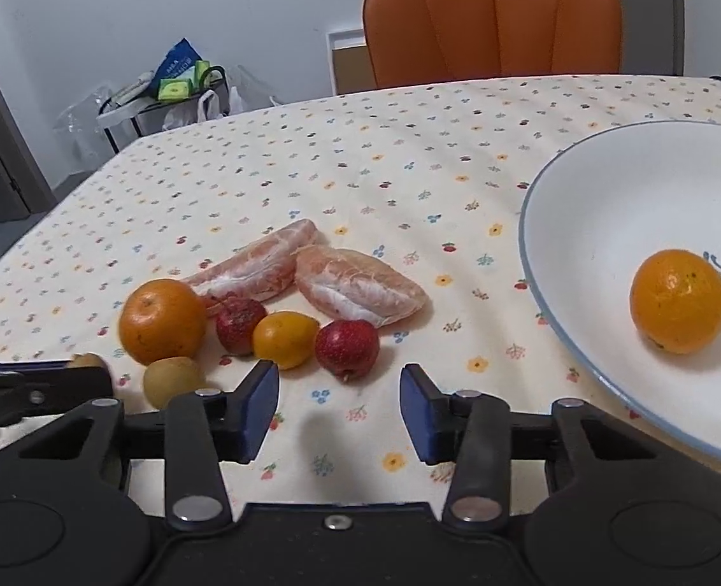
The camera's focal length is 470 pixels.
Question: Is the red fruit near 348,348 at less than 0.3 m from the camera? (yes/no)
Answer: Yes

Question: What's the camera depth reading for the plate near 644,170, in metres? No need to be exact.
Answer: About 0.21 m.

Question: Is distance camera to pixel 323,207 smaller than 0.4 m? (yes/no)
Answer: Yes

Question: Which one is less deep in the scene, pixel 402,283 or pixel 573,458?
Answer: Pretty sure it's pixel 573,458.

